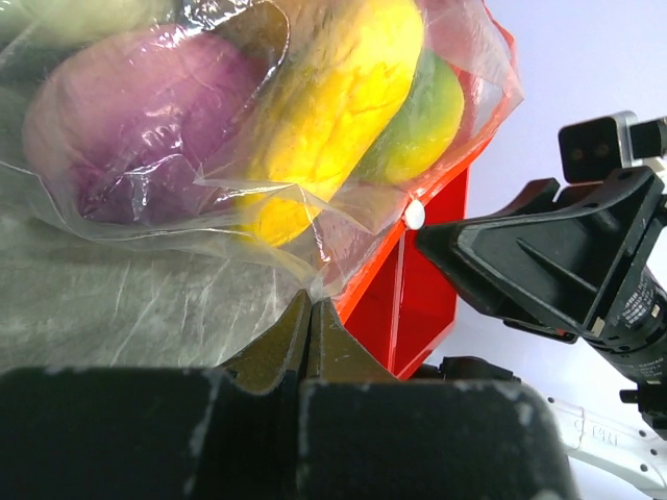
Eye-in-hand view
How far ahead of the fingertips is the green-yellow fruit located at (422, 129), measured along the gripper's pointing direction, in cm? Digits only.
8.4
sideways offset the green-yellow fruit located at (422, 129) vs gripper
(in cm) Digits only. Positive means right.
4.7
